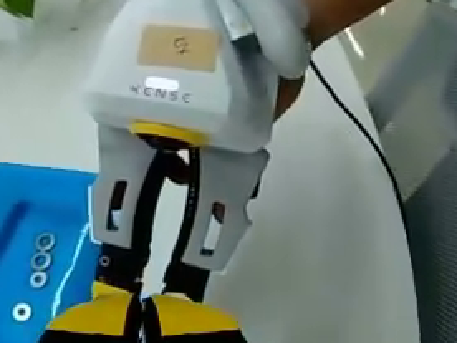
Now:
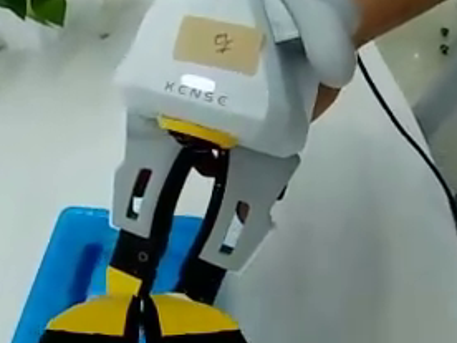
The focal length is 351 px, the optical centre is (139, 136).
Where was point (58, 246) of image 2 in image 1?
out of view
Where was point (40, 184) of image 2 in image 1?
out of view
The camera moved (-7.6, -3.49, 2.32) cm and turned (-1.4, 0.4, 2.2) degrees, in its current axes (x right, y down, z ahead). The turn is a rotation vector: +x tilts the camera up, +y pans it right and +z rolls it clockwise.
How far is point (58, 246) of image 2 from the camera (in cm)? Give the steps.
Match in image 1: out of view, so can't triangulate
Estimated depth: about 26.4 cm
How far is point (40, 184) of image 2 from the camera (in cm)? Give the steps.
Match in image 1: out of view, so can't triangulate
Estimated depth: about 37.8 cm
